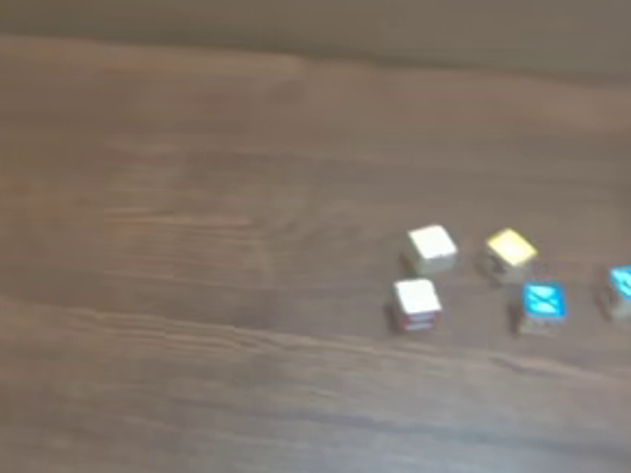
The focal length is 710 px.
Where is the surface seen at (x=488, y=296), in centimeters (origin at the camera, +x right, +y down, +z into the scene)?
(15.1, 5.3, 64.0)

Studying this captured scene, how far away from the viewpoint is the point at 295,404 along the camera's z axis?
0.557 metres

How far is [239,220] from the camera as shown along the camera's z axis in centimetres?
66.9

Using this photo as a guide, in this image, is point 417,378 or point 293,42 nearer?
point 417,378

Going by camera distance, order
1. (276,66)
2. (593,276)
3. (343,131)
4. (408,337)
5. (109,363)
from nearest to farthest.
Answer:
(109,363) → (408,337) → (593,276) → (343,131) → (276,66)

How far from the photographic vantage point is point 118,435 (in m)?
0.527

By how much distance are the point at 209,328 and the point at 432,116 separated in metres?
0.352

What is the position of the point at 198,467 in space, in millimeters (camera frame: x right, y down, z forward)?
(-88, 174, 518)

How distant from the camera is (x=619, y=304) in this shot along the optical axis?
62.6 centimetres

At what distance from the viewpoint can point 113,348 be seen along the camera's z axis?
0.572 m

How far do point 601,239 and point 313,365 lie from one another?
1.012ft

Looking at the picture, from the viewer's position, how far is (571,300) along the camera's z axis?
0.645 meters

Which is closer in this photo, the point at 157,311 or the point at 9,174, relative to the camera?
the point at 157,311

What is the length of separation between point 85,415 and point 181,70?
1.385 feet

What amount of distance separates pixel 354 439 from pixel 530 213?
0.297m

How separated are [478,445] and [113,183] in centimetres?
41.1

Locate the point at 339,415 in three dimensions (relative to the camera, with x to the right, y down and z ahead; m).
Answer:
(0.018, 0.141, 0.555)

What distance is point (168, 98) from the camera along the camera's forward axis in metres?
0.766

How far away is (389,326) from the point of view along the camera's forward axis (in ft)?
2.005

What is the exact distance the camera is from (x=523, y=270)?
0.643 metres

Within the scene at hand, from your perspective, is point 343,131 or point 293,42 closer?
point 343,131

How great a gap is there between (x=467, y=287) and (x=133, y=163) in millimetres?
344

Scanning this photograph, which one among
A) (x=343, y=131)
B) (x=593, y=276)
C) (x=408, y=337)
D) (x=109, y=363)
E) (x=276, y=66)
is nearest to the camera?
(x=109, y=363)
